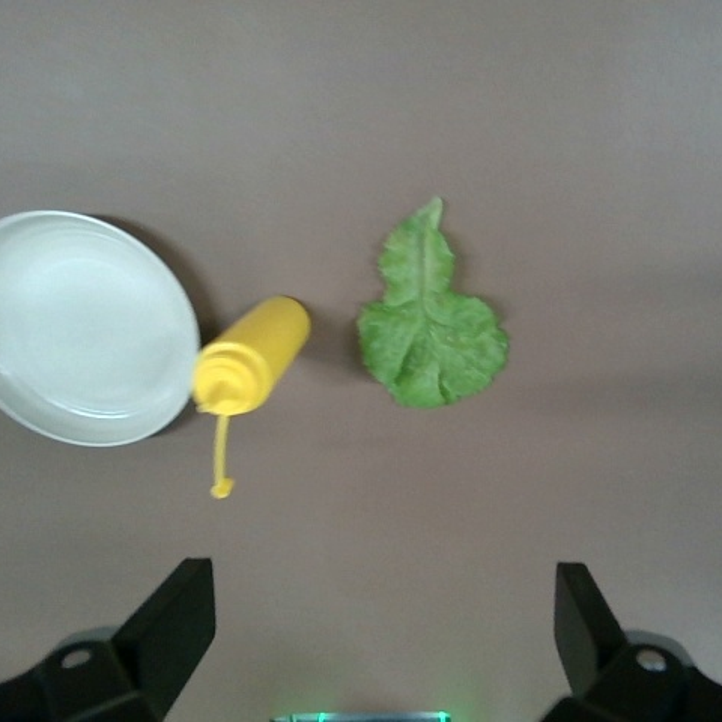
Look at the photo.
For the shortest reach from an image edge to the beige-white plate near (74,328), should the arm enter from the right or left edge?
Left.
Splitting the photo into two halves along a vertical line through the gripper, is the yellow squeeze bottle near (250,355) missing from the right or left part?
Right.
